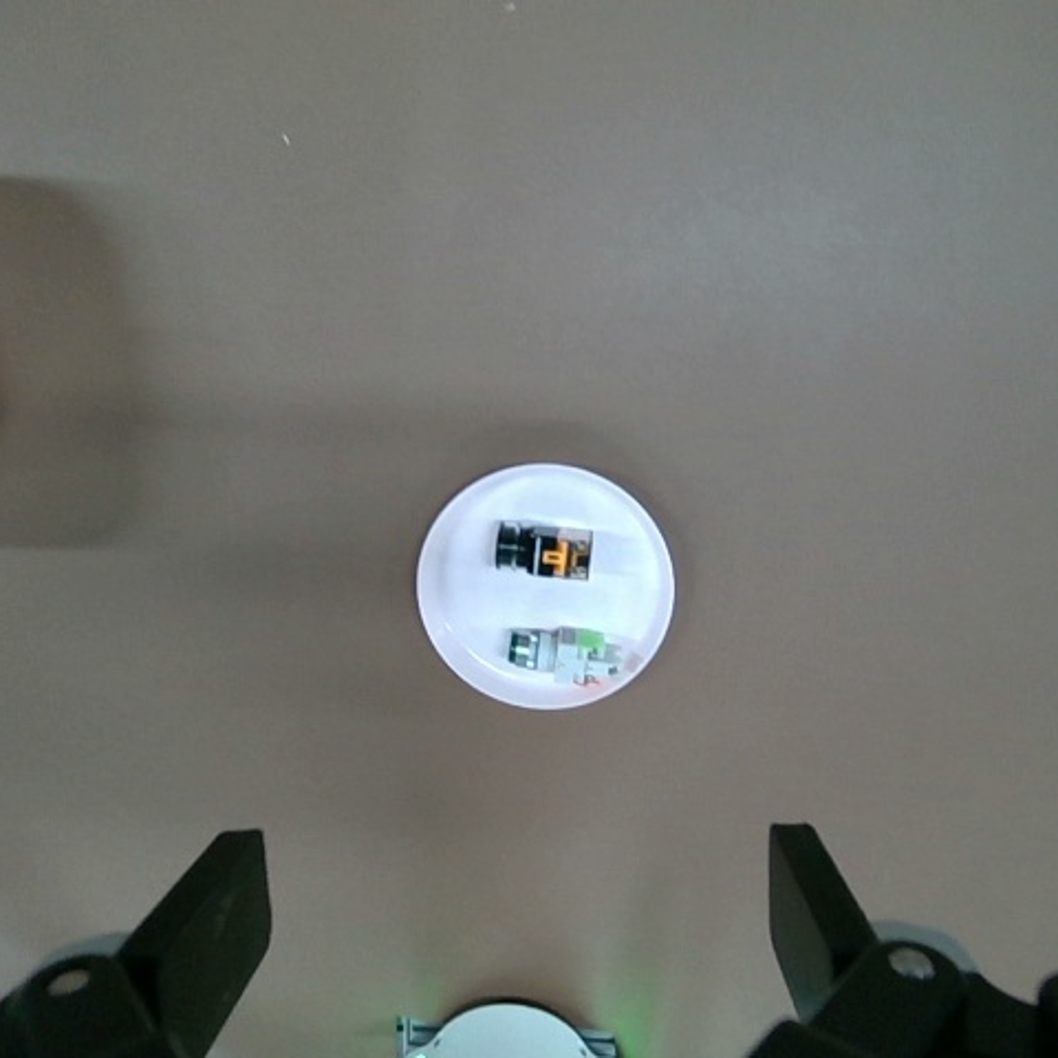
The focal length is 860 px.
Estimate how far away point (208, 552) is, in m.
0.630
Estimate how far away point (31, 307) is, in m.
0.587
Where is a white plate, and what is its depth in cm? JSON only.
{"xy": [472, 600], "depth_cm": 63.0}
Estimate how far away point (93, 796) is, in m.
0.685
